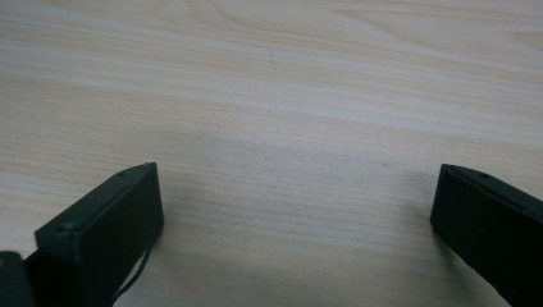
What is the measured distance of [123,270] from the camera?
71 mm

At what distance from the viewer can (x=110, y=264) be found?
6.6 centimetres

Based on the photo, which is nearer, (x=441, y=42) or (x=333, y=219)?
(x=333, y=219)

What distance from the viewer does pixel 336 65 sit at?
0.169 metres

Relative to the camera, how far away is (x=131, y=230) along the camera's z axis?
74 millimetres

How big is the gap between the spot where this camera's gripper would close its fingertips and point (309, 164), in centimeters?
3.1

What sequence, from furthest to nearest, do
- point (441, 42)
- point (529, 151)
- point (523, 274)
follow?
point (441, 42) > point (529, 151) > point (523, 274)

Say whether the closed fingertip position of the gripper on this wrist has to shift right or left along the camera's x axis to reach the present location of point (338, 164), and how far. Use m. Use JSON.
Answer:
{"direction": "right", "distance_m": 0.025}

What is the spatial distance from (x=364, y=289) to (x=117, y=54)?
0.187 meters

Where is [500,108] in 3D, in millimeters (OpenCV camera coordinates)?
(131, -26, 158)

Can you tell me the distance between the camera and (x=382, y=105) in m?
0.157

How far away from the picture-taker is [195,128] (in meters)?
0.149

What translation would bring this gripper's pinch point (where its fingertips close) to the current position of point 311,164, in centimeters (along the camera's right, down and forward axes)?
(1.2, -0.1, 2.9)

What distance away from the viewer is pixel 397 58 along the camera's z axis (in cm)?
17.3

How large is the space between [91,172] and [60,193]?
0.016m

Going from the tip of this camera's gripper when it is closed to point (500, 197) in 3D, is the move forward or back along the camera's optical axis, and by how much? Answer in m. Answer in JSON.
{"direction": "back", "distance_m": 0.040}

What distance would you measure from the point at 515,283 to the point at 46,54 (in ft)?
0.790

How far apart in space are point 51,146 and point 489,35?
272 mm

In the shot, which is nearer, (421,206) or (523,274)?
(523,274)

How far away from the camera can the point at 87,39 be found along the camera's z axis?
0.574ft

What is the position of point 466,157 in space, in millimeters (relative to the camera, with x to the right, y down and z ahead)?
(102, 3, 144)

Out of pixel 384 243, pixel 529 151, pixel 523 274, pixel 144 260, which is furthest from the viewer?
pixel 529 151

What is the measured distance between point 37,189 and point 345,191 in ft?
0.487

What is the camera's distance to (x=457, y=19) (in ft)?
0.622

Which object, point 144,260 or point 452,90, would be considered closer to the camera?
point 144,260

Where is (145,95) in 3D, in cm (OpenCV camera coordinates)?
(-7.1, -3.3, 15.7)

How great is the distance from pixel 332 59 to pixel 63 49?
0.167 metres
